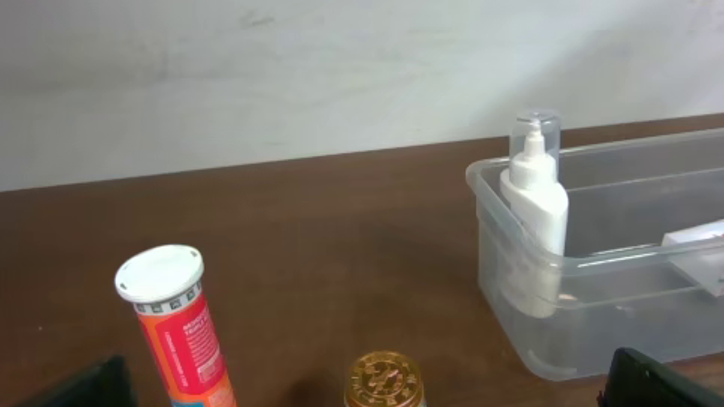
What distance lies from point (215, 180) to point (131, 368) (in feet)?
0.965

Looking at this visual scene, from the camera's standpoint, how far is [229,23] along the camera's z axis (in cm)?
54.5

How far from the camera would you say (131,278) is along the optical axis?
0.197 metres

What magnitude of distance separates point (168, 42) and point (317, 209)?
0.834 feet

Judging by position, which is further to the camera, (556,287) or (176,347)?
(556,287)

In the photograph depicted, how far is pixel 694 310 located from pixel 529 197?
0.111 m

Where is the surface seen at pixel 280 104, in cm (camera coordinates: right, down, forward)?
(-9.9, -12.0, 59.4)

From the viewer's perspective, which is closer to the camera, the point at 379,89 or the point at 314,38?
the point at 314,38

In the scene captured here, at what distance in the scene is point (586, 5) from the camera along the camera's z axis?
0.577m

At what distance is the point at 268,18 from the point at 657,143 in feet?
1.346

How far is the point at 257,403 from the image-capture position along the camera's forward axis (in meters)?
0.302

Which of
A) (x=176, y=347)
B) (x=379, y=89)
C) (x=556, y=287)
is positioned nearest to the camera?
(x=176, y=347)

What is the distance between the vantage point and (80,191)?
1.952ft

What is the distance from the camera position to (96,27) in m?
0.534

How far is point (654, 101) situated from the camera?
2.119 feet

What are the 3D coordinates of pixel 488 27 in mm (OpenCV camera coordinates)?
(152, -209, 577)

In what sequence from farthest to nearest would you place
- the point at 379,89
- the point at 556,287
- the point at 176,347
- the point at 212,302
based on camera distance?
1. the point at 379,89
2. the point at 212,302
3. the point at 556,287
4. the point at 176,347

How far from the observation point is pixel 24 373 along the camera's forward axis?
1.107ft

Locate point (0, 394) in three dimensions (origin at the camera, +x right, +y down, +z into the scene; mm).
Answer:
(-237, 125, 323)

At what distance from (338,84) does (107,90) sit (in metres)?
0.267

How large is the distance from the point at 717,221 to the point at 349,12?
413mm

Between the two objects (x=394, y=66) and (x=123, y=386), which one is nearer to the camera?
(x=123, y=386)

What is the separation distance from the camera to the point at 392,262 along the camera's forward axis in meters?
0.420
